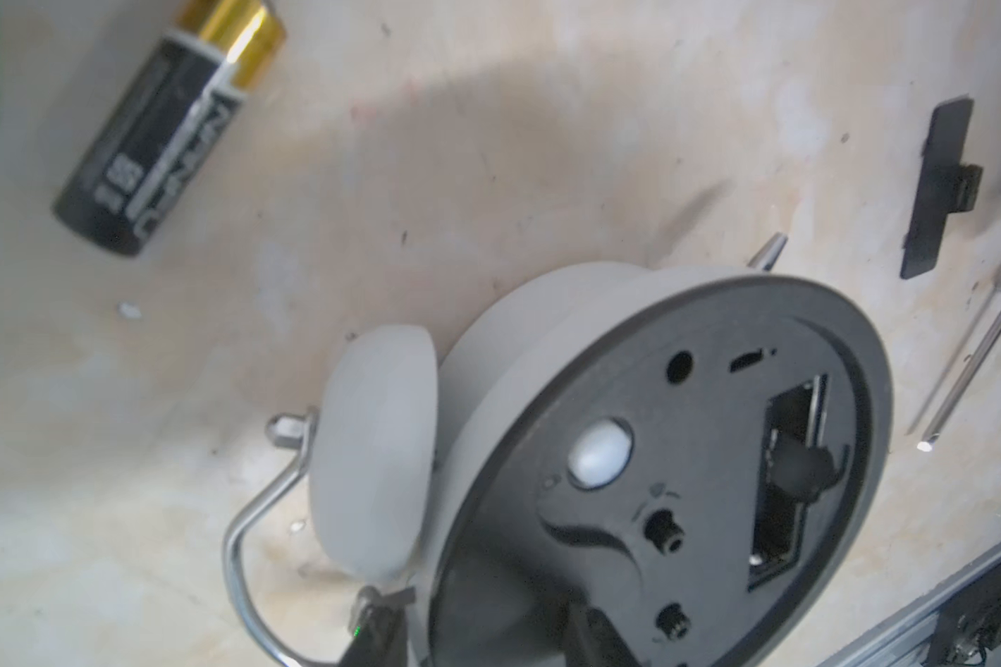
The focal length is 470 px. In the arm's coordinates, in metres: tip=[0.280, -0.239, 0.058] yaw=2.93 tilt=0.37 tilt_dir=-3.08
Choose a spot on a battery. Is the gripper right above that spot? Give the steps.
Battery: pixel (185, 96)
Going straight down, the gripper lands at: (471, 619)
Gap right in the image: about -0.039 m
Gap up in the image: about 0.090 m
Image right, in the arm's axes = (cos(yaw), sin(yaw)) = (cos(2.93), sin(2.93)) = (-0.978, 0.210)
Image up, in the arm's axes = (-sin(yaw), cos(yaw)) = (-0.210, -0.978)
Move = gap right * image right + gap up * image up = -0.039 * (-0.978, 0.210) + 0.090 * (-0.210, -0.978) = (0.019, -0.096) m
New position = tip + move = (0.280, -0.239) + (0.019, -0.096) = (0.299, -0.335) m
Length of the move = sqrt(0.019^2 + (-0.096)^2) = 0.098 m
Lined up (within 0.02 m)? 0.098 >= 0.02, so no
